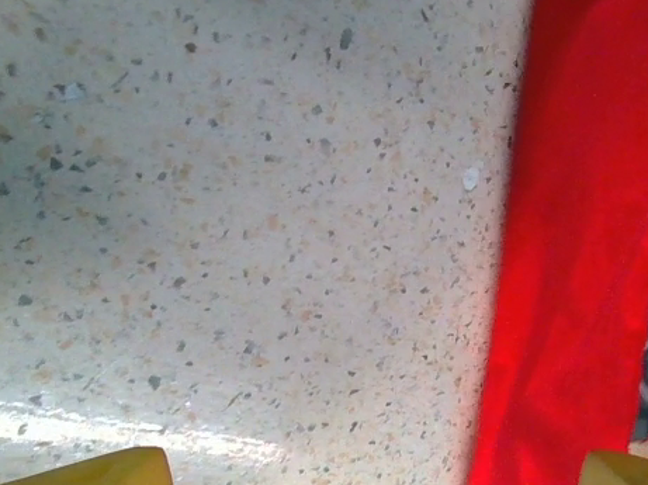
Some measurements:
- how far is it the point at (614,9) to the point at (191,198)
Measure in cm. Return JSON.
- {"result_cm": 15.1}
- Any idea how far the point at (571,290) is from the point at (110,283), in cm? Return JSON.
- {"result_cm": 17.2}
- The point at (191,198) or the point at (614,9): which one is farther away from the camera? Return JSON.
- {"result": "point at (614,9)"}
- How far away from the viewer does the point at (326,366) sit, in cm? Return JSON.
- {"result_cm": 17.5}
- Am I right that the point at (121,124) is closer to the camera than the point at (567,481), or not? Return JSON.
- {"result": true}
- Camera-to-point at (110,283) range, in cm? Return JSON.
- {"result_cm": 13.7}
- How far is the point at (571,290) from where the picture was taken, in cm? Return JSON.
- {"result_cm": 21.5}
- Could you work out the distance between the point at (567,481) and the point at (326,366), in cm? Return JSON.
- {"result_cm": 15.0}
